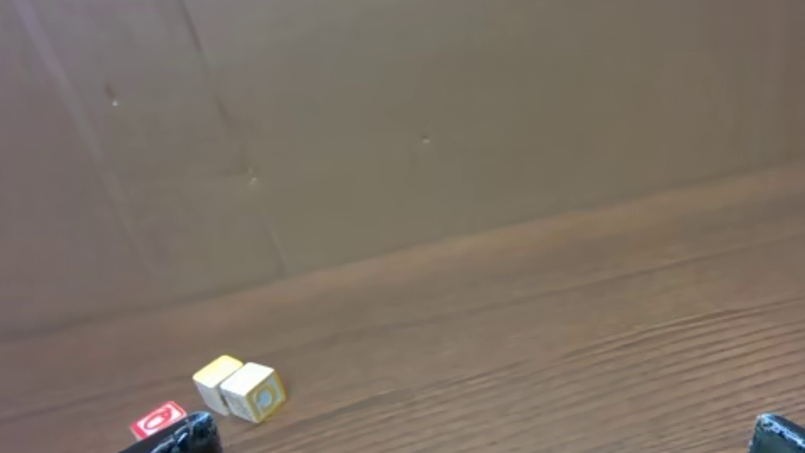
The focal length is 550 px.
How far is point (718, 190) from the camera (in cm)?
61.2
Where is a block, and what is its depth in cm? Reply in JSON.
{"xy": [254, 391], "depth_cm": 39.6}
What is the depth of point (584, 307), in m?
0.457
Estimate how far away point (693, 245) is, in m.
0.514
